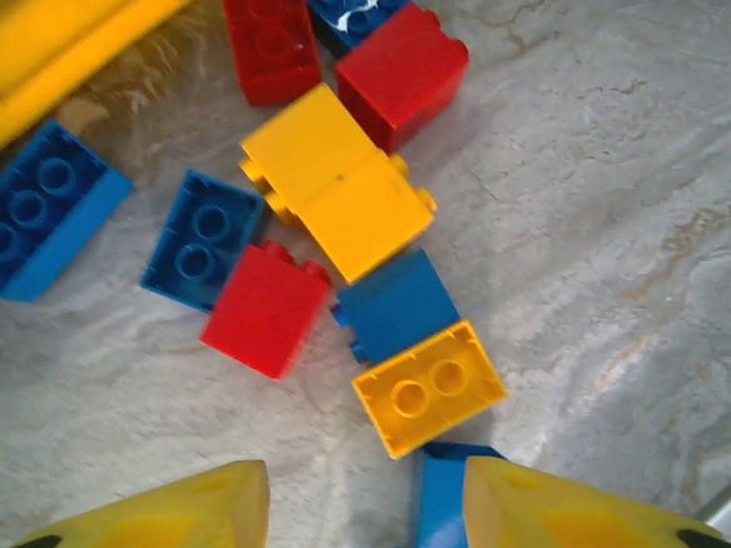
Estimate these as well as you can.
Question: Compared with the right side of the image, does the left side show more or less of the blue brick near (54, 197)?
Answer: more

Question: Suppose a robot labels objects in order along a horizontal pass, and the blue brick near (54, 197) gets a later label than the red lego near (270, 300). Did it start at the left or right?
Answer: right

